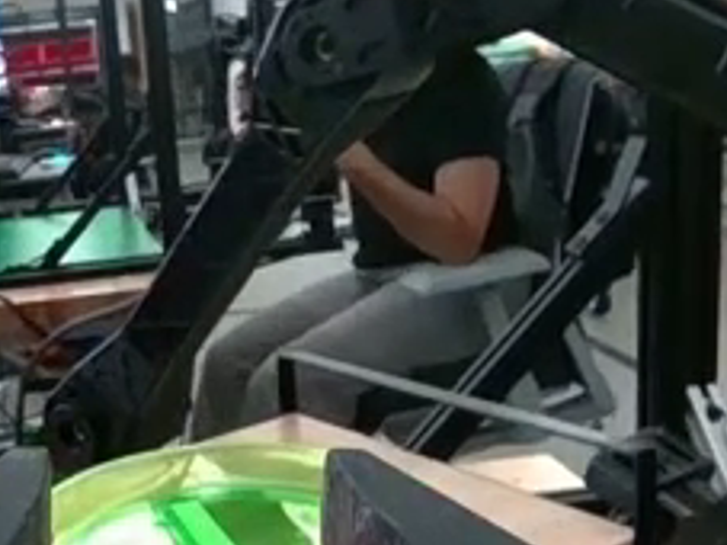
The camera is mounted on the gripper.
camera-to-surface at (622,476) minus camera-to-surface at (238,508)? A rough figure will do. Approx. 0.10 meters.
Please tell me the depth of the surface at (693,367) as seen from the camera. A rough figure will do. Approx. 0.69 meters.
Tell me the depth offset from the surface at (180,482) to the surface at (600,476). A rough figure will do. Approx. 0.10 meters.
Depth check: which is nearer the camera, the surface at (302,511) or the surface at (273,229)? The surface at (302,511).
